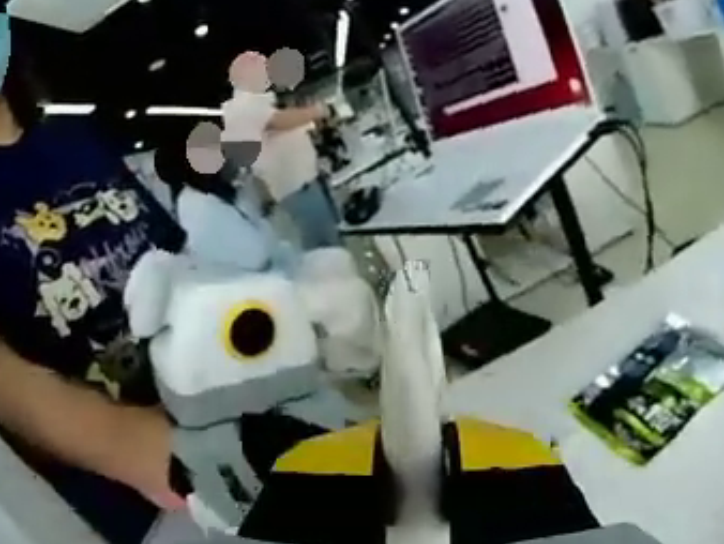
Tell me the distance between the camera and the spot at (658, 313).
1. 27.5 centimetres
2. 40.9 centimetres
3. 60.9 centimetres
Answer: 2
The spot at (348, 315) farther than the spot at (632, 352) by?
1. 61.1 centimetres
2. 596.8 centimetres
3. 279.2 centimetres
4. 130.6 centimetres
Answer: 4
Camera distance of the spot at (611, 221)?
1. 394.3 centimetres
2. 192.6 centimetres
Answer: 2
